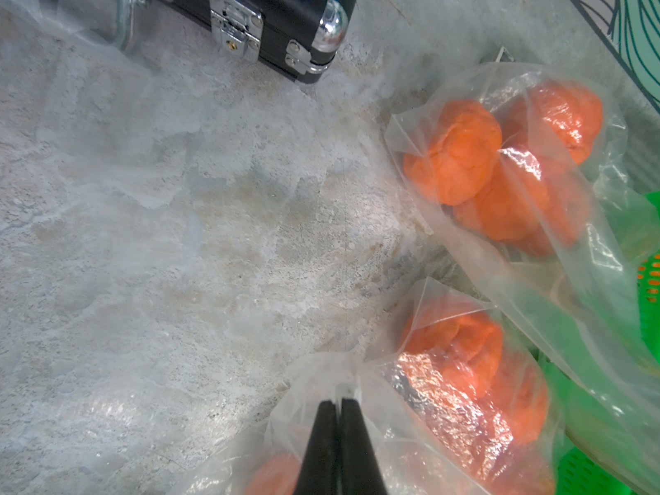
Does the left side of the frame lie nearer to the orange seen at (x=449, y=174) than the right side does?
(A) yes (B) no
B
If the camera were rotated 180 degrees about its viewing axis, would the orange seen at (x=449, y=174) appear to the left of the gripper?
(A) no (B) yes
B
